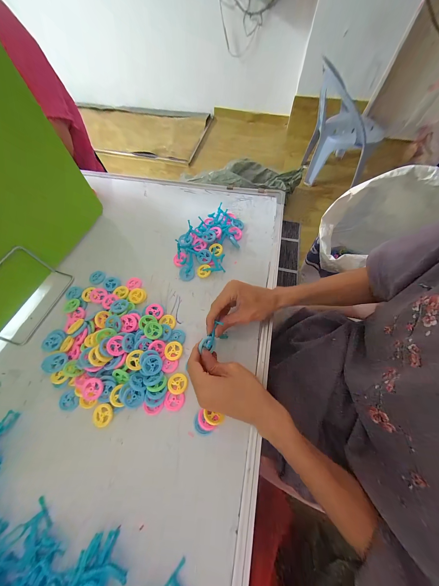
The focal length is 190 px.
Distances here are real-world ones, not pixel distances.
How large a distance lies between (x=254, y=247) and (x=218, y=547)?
1.530 ft

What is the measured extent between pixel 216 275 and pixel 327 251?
27.1 centimetres

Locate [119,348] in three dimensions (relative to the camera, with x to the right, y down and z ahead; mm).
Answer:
(-156, 87, 303)

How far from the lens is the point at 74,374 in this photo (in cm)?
29.1

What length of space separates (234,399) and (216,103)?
270.9 cm

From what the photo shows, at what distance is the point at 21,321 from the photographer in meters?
0.358

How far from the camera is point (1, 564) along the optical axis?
0.205 metres

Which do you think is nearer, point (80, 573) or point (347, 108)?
point (80, 573)

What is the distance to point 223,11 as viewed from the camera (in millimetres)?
1004

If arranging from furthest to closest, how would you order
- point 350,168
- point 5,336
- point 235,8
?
point 350,168
point 235,8
point 5,336

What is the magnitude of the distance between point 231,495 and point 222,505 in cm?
1.8

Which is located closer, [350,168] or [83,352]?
[83,352]

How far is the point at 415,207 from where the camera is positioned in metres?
0.532

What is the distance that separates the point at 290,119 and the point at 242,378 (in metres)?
1.763

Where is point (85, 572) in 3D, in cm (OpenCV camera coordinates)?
(-13.7, 28.5, 19.8)

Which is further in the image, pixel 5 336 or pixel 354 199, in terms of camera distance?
pixel 354 199

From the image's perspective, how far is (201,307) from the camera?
1.197 ft

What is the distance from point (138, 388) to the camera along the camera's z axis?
0.935 ft

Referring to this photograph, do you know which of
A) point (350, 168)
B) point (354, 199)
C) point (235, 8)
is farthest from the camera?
point (350, 168)

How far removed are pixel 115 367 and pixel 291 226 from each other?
109.0 cm

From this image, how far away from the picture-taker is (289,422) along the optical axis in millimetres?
227

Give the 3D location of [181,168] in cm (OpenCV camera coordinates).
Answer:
(-27.9, -90.9, 141.7)

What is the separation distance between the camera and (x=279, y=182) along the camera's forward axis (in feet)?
3.532
